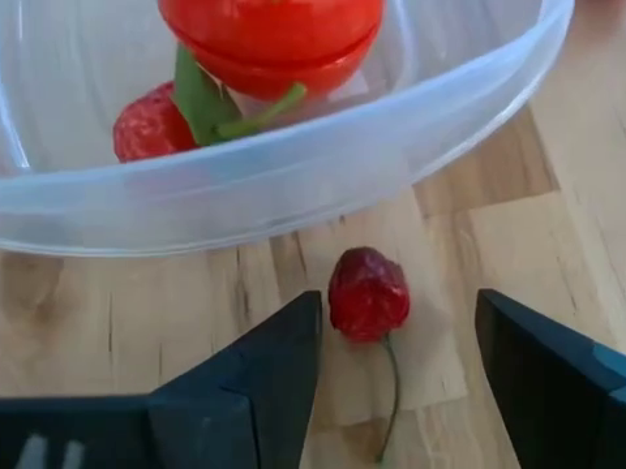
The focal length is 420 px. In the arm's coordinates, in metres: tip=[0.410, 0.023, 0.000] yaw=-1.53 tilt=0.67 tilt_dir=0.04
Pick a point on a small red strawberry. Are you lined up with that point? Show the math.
Small red strawberry: pixel (148, 124)
Where the gripper would land if it went straight down: (403, 308)
Error right in the picture ≈ -0.058 m
Error up in the picture ≈ 0.035 m
Picture right, in the arm's axes = (cos(yaw), sin(yaw)) = (cos(-1.53), sin(-1.53)) = (0.041, -0.999)
Picture up, in the arm's axes = (-sin(yaw), cos(yaw)) = (0.999, 0.041)
Move = error right · picture right + error up · picture up = -0.058 · (0.041, -0.999) + 0.035 · (0.999, 0.041) = (0.033, 0.059) m
Goal = tip + move = (0.410, 0.023) + (0.033, 0.059) = (0.443, 0.082) m
Distance to move = √(0.033² + 0.059²) = 0.068 m
Lined up (within 0.02 m)? 0.068 ≥ 0.02, so no
